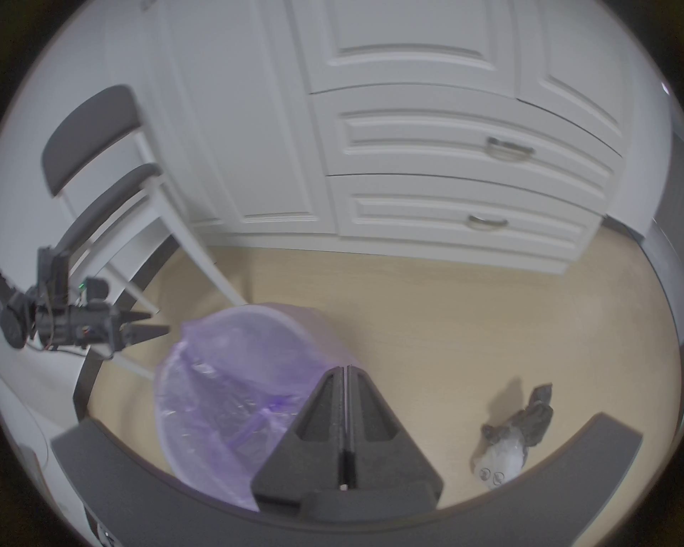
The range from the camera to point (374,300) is 478 mm.
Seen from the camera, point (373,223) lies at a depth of 481 mm.
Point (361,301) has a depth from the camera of 482 mm.
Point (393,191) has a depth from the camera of 399 mm.
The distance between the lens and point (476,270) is 485 mm.
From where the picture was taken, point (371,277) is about 530 mm away.
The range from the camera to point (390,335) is 407 mm.
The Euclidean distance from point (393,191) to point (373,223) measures 105 mm.
